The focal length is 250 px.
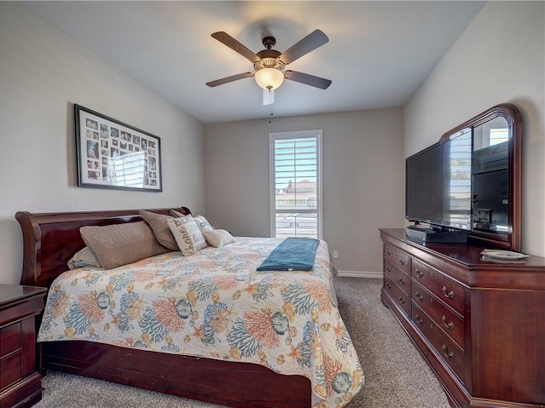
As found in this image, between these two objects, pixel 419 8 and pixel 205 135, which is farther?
pixel 205 135

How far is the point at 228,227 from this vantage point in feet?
14.1

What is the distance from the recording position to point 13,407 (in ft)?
4.47

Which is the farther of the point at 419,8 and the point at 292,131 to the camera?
the point at 292,131

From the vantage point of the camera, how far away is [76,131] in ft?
6.90

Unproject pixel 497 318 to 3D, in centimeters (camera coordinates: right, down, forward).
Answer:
(114, 58, 125)

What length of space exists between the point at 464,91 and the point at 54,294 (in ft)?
11.5

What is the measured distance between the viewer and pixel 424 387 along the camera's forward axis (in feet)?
5.15

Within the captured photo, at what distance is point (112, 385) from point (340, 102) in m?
3.81

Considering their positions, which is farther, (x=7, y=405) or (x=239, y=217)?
(x=239, y=217)

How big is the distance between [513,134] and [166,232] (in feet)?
8.87

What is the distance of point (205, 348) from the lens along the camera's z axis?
141 centimetres

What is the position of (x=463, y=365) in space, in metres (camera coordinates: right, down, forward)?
(1.04, 0.88, 1.35)

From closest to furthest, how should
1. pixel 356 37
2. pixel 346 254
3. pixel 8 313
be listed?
pixel 8 313, pixel 356 37, pixel 346 254

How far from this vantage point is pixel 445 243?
1.82m

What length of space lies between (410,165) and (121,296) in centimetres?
285

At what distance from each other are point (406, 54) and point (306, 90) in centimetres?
113

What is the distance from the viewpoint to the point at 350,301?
115 inches

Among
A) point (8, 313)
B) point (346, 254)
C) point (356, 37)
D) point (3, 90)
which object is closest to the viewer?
point (8, 313)

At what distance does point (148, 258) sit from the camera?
2127 millimetres

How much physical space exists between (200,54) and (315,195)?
99.3 inches

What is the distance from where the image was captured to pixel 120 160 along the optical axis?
8.40 feet

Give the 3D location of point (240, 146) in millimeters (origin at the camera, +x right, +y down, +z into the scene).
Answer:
(-540, -992, 4221)
